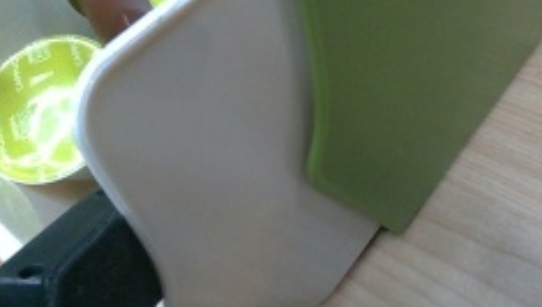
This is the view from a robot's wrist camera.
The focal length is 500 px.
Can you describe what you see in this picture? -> A pale, flat, round-cornered piece and a green one overlap above a light wood-grain surface, with a black part at the lower left and a bright yellow-green round item behind it.
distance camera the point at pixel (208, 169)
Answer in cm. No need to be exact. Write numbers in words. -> eight centimetres
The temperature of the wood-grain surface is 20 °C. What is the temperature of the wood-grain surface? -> 20 °C
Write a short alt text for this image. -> Close-up of overlapping pale and green flat pieces over a light wooden surface.
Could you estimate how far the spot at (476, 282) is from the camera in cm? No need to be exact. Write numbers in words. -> fifteen centimetres
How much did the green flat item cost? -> Can't tell from the photo.
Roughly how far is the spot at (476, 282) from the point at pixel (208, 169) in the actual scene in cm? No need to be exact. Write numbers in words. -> eleven centimetres
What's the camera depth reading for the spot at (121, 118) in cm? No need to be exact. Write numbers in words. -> seven centimetres
